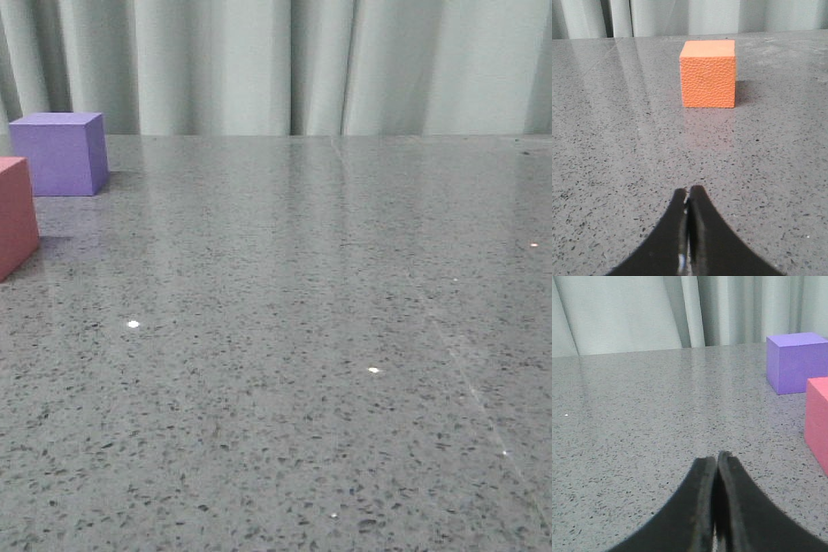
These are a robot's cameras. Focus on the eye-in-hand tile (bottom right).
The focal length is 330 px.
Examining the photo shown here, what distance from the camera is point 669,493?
0.249m

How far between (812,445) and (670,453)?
0.123 metres

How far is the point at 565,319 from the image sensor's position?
0.620 metres

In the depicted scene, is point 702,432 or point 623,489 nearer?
point 623,489

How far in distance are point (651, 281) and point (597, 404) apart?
0.281 metres

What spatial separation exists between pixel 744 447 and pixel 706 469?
0.193 meters

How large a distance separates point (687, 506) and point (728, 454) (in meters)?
0.041

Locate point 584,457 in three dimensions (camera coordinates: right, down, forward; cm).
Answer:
(-9.3, 3.9, 30.7)

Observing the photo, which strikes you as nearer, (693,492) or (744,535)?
(744,535)

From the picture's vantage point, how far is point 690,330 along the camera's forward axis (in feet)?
2.070

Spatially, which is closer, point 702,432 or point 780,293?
point 702,432

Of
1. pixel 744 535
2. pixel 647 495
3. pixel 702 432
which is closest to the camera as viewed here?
pixel 744 535

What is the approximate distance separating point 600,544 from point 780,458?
14.9 cm

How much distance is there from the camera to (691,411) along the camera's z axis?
37.5 cm

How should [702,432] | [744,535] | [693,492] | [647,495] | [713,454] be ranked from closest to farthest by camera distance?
1. [744,535]
2. [693,492]
3. [647,495]
4. [713,454]
5. [702,432]

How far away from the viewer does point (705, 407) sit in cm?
38.1

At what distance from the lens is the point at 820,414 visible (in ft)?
0.814

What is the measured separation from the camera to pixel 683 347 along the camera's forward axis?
0.655 m

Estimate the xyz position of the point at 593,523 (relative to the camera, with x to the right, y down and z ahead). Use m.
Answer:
(-0.064, 0.072, 0.230)

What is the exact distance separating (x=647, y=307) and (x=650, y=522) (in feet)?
1.894

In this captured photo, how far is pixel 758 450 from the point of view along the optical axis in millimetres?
288

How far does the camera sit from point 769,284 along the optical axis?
1.953 feet

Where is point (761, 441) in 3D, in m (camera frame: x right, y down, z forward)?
(0.066, 0.026, 0.301)
